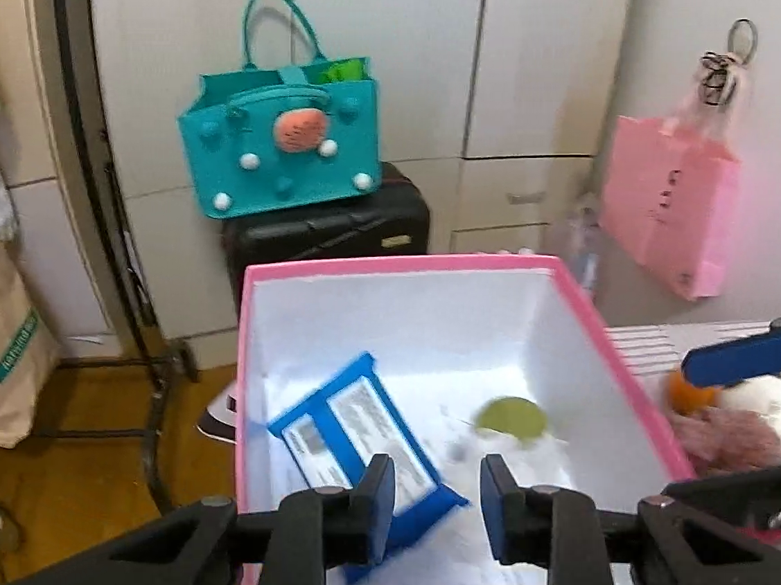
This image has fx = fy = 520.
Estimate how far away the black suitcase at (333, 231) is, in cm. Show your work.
Real size ≈ 35.5 cm
Opposite edges: (227, 267), (425, 201)
Size in the image = √((425 - 227)² + (267 - 201)²) = 209 px
Depth = focal length × real size / size in the image = 520 × 35.5 / 209 = 88.3 cm
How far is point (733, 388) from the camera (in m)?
0.356
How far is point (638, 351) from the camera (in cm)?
45.1
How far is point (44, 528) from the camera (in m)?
0.837
